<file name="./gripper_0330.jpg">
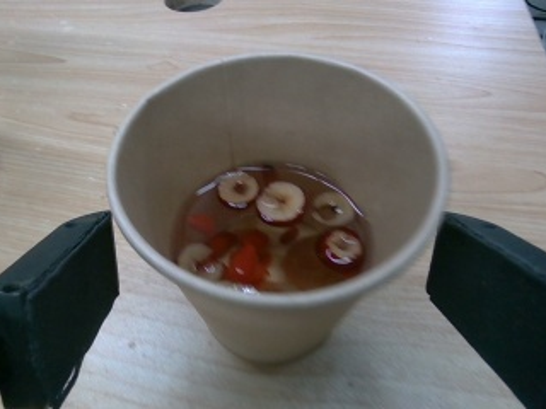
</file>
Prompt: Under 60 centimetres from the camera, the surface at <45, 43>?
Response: Yes

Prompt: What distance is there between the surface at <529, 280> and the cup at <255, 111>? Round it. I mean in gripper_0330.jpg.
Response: roughly 9 centimetres

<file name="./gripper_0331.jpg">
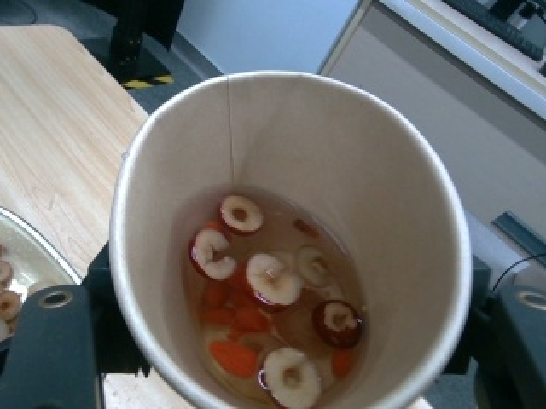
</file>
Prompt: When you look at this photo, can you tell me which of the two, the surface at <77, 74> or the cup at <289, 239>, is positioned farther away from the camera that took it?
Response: I'd go with the surface at <77, 74>.

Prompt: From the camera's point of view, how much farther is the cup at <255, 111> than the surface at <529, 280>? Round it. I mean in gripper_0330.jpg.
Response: The cup at <255, 111> is farther by 6 centimetres.

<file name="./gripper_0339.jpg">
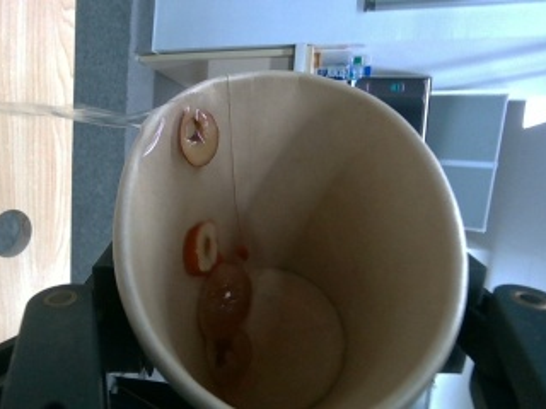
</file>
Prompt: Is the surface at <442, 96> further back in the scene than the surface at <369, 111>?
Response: Yes

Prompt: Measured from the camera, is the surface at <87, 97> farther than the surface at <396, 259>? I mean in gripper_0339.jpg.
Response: Yes

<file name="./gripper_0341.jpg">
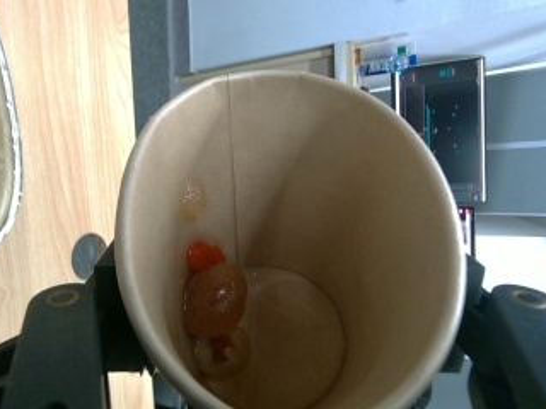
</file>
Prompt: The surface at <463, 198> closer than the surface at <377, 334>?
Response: No

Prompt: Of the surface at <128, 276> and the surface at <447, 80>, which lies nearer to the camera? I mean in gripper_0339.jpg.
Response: Pretty sure it's the surface at <128, 276>.

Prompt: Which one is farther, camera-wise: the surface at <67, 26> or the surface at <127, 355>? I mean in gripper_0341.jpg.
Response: My answer is the surface at <67, 26>.

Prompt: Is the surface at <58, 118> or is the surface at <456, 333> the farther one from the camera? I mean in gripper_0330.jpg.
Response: The surface at <58, 118> is the more distant one.

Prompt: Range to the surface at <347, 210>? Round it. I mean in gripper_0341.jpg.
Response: Roughly 11 centimetres.

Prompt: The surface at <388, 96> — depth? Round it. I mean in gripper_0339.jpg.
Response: I'd estimate 171 centimetres.

